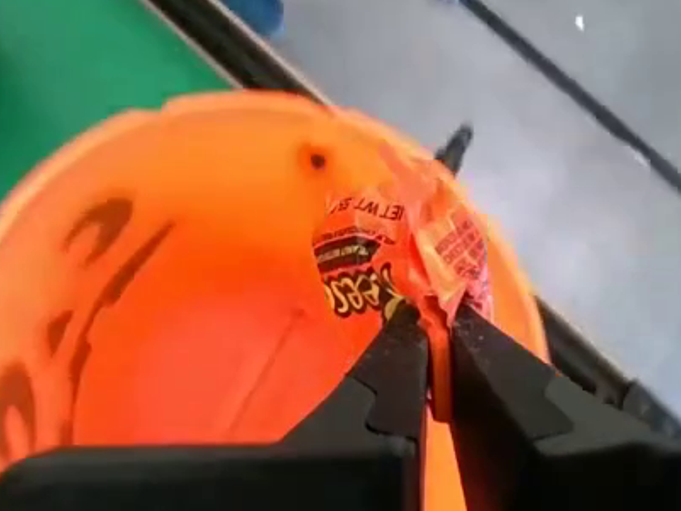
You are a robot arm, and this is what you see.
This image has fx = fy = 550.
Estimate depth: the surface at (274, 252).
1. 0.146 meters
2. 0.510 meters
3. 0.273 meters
3
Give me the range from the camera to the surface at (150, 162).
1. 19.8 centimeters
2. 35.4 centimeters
1
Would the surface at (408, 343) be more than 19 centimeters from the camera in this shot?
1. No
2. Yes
1
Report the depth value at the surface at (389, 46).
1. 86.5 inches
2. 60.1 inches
2
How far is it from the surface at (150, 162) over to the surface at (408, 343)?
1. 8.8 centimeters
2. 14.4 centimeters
2
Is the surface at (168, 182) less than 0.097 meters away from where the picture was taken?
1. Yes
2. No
2
